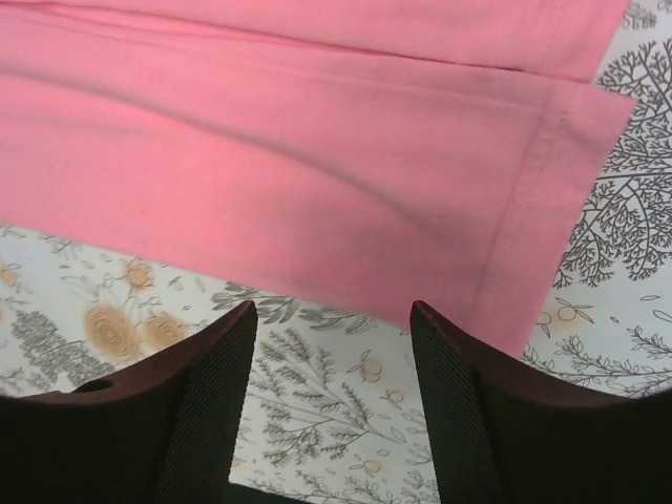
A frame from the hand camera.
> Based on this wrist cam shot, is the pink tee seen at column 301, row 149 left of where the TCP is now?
Yes
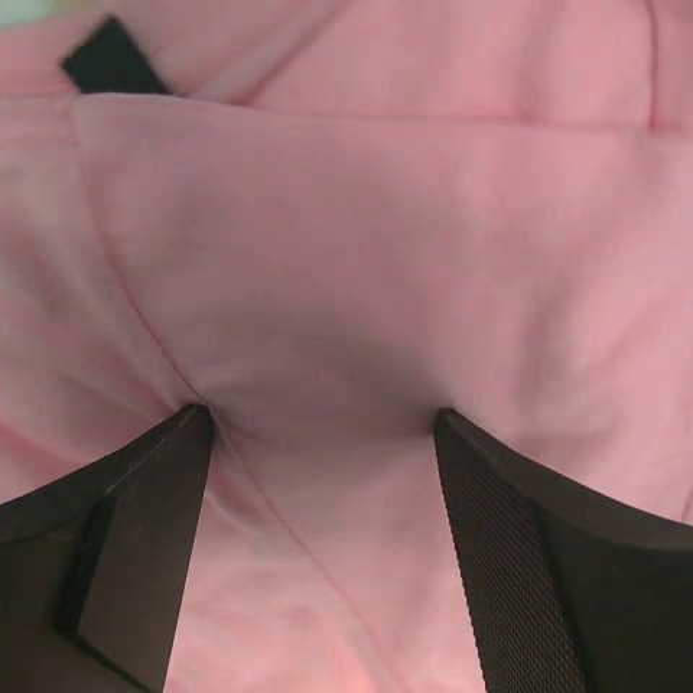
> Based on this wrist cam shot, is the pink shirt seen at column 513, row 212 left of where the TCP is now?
No
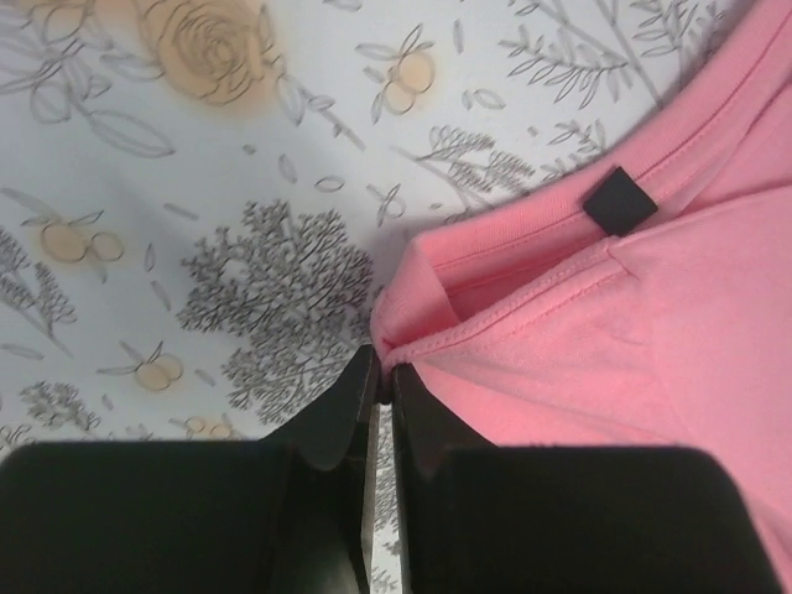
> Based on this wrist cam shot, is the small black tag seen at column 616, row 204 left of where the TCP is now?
No
